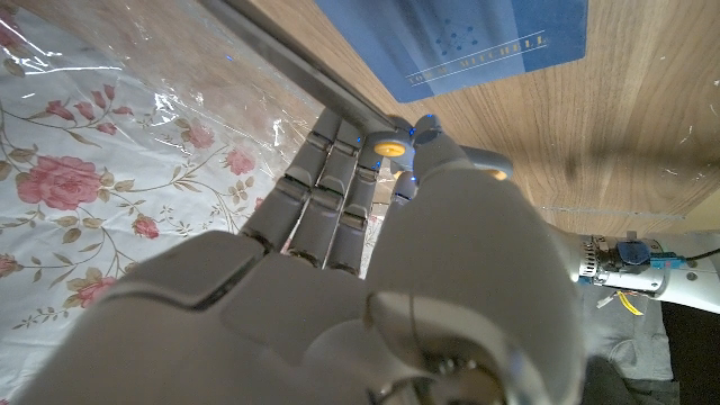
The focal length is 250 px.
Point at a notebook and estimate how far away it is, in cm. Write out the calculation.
Position in the image: (473, 39)
Edge pixels: (357, 51), (584, 51)
Apparent span = 584 - 357 = 227 px
True span ≈ 17.5 cm
Distance = focal length · true span / apparent span = 250 · 17.5 / 227 = 19.3 cm
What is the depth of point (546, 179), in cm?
42.5
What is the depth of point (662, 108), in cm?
23.5
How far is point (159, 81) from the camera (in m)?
0.42
